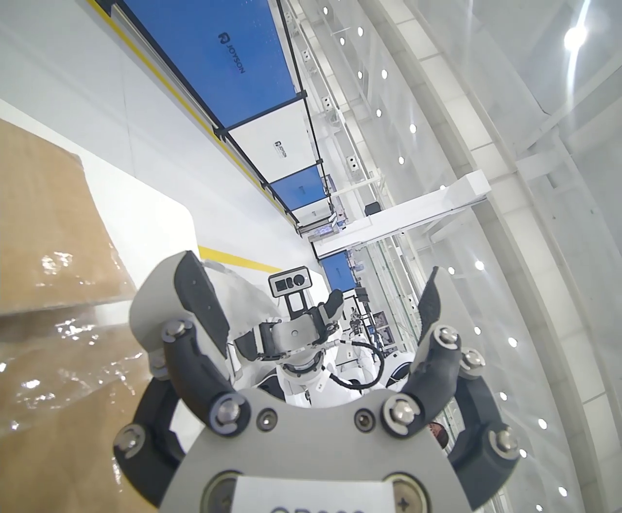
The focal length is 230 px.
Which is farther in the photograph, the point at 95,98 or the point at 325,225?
the point at 325,225

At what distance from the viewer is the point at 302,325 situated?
1.029 feet

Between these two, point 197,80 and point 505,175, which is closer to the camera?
point 197,80

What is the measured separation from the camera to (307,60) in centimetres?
665.8

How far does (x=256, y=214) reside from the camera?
314.2 cm

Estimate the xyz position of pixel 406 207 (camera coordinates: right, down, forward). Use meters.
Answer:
(2.290, -1.241, 5.881)

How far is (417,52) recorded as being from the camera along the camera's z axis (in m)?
5.825

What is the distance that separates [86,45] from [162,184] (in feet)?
2.685

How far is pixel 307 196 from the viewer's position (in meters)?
4.591

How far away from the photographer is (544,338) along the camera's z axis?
5.819 metres

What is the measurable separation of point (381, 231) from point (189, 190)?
492.1 centimetres

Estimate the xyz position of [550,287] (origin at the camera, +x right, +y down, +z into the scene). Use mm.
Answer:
(6026, 812, 5613)

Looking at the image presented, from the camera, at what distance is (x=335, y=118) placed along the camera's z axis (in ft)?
22.642

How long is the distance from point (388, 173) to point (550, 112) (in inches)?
159.09

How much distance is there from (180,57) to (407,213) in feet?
17.616

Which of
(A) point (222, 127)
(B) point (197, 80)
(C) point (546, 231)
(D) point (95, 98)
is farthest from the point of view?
(C) point (546, 231)

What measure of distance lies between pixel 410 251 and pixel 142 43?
23.607 ft

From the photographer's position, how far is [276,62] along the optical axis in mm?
2081

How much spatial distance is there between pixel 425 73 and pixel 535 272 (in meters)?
5.922

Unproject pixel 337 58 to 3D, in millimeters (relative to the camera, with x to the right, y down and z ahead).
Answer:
(658, -6458, 7276)

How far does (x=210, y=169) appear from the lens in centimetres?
219.5

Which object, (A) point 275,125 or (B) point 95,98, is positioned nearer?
(B) point 95,98

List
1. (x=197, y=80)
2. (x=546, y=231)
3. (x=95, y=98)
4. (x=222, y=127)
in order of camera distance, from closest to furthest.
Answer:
1. (x=95, y=98)
2. (x=197, y=80)
3. (x=222, y=127)
4. (x=546, y=231)
